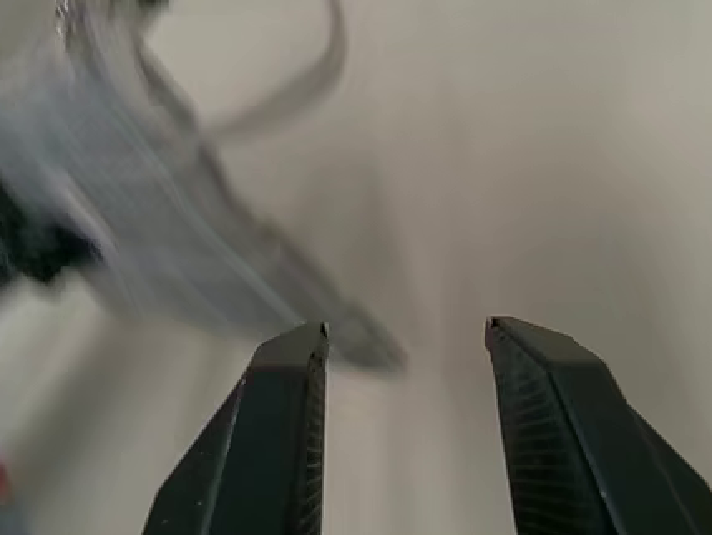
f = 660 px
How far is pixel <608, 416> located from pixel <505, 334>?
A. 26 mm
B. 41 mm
A.
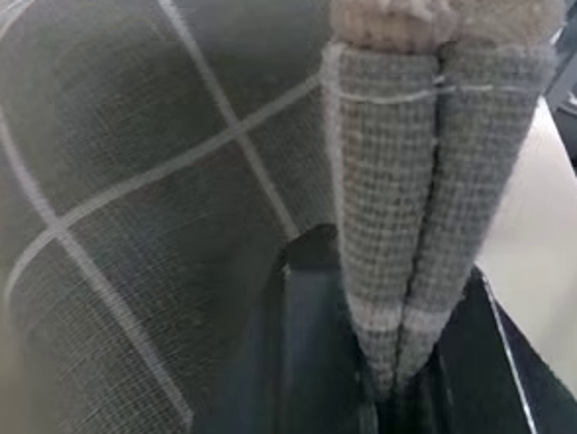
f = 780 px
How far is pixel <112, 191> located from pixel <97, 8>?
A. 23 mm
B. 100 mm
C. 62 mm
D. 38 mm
D.
